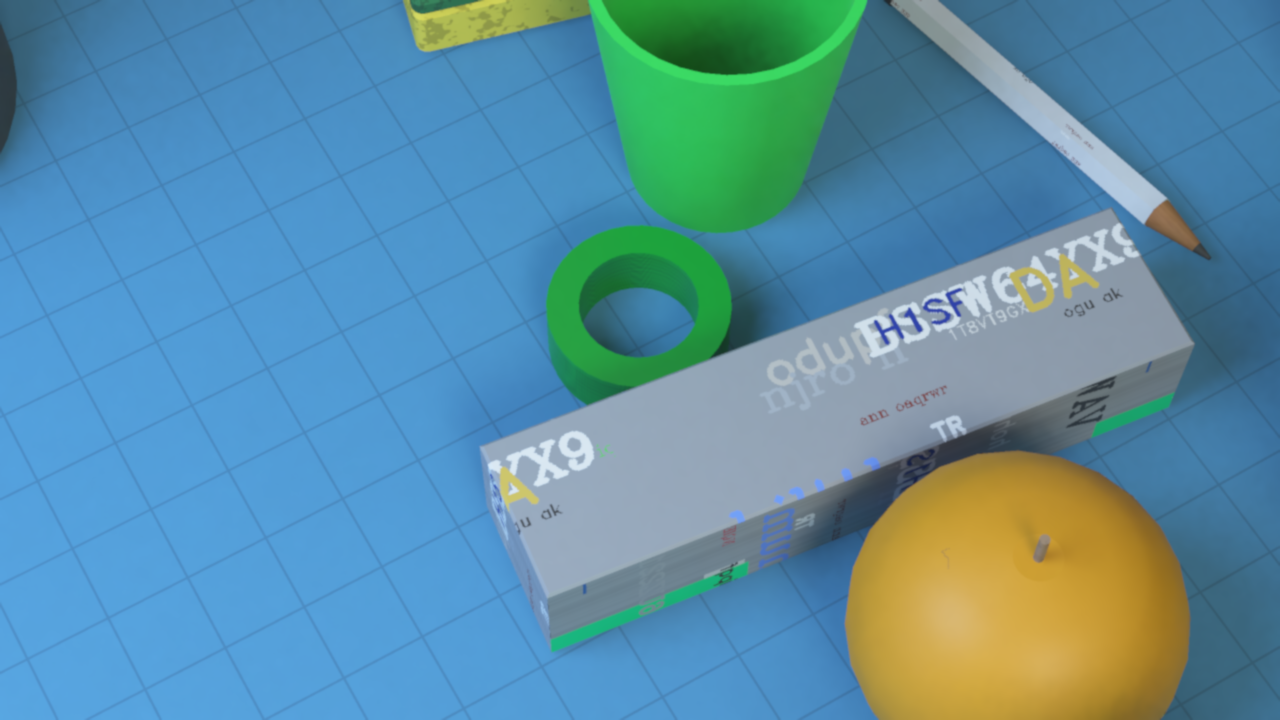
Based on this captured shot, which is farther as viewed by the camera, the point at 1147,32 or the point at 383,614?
the point at 1147,32

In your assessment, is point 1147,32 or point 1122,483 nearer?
point 1122,483

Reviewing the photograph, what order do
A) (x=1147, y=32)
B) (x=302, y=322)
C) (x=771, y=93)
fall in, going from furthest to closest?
(x=1147, y=32)
(x=302, y=322)
(x=771, y=93)

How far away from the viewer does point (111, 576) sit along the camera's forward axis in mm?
648

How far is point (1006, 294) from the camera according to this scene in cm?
64.6

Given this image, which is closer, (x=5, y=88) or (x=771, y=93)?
(x=771, y=93)

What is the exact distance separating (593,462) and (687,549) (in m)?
0.03

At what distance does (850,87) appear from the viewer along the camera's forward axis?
721 mm

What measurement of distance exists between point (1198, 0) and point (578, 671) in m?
0.28

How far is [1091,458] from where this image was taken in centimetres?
66.5

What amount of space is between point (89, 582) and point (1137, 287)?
282 millimetres

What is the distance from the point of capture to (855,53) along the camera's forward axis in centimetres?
72.7

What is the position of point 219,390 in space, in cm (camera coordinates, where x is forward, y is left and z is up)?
(67.4, 11.3, -0.8)

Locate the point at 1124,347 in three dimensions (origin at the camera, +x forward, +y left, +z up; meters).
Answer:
(0.639, -0.124, 0.003)

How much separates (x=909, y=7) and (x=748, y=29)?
2.20 inches

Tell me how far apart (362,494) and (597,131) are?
13.0cm

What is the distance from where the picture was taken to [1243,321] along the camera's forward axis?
0.69 m

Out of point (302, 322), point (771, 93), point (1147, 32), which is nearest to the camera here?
point (771, 93)

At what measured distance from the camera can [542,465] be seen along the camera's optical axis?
62.2 cm

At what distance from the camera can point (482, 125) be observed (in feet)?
2.34

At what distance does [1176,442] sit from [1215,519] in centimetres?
2.4

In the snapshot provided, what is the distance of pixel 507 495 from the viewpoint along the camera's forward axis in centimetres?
61.8

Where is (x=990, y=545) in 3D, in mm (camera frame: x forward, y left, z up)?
(572, -80, -42)
